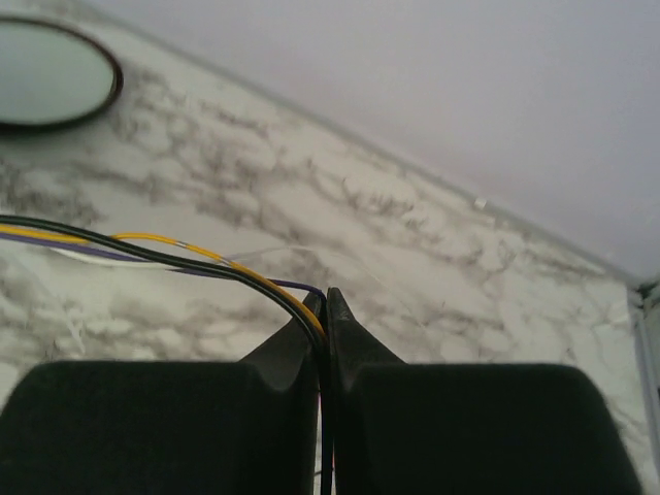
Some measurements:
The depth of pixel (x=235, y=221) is 17 in.
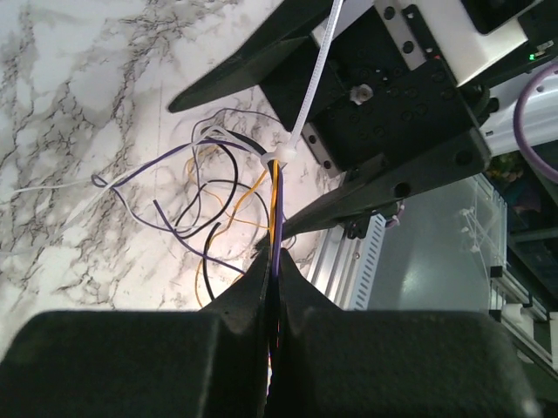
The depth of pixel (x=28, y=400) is 1 in.
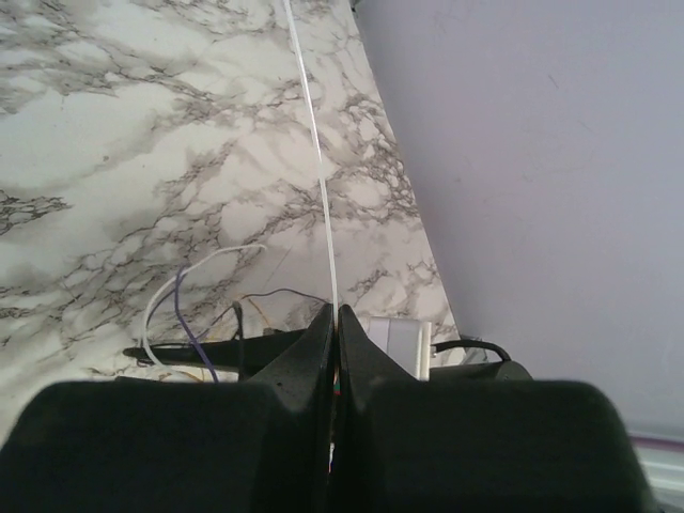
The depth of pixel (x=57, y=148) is 14 in.
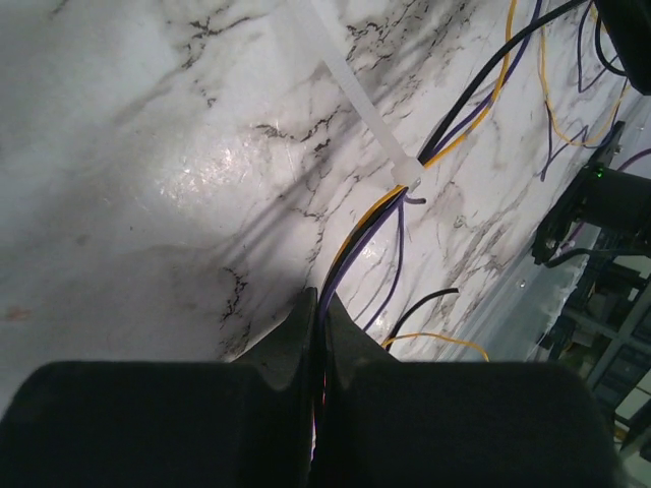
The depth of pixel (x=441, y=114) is 7 in.
